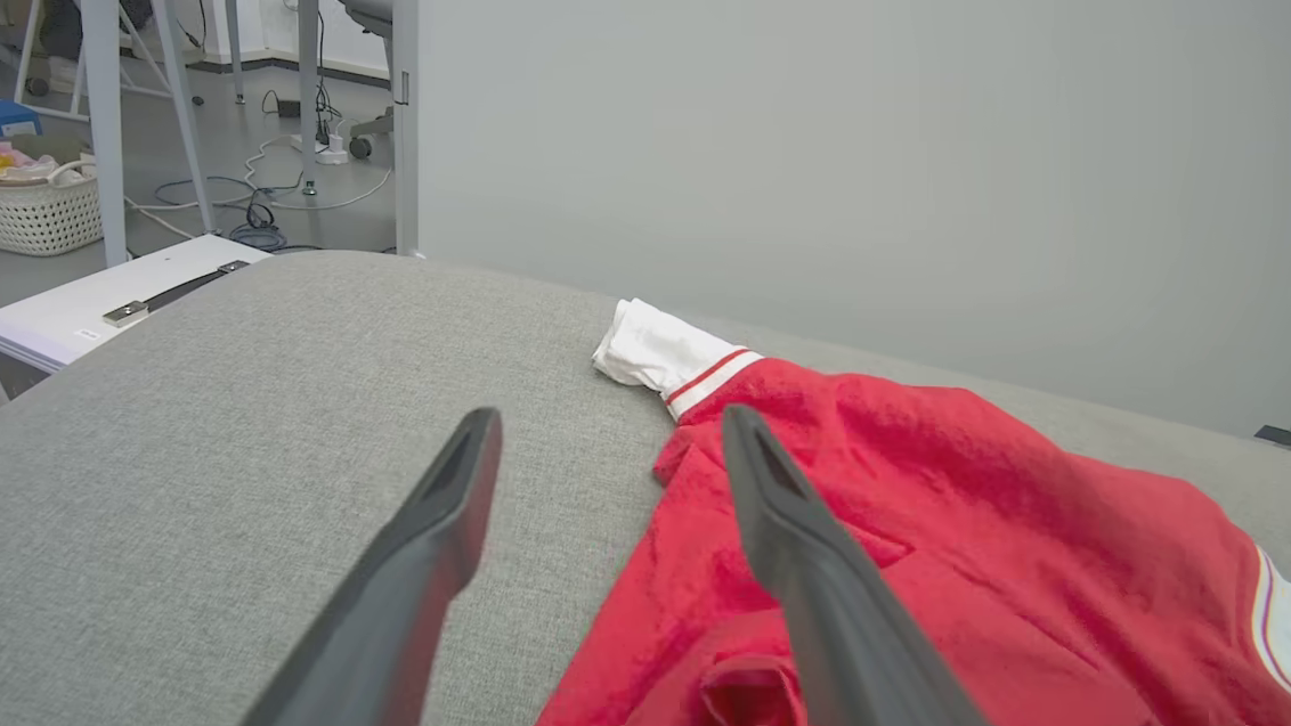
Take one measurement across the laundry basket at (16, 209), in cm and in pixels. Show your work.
Real size: about 12.2 cm
Edges: (12, 185), (25, 253)
Apparent size = sqrt((25 - 12)^2 + (253 - 185)^2) = 69 px
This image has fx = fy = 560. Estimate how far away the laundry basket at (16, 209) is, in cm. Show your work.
Distance = focal length * real size / apparent size = 560 * 12.2 / 69 = 99.0 cm
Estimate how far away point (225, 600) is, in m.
0.200
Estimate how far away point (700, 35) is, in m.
0.548
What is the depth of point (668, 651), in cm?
19.7
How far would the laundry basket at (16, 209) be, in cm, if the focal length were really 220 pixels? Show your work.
Distance = focal length * real size / apparent size = 220 * 12.2 / 69 = 38.9 cm
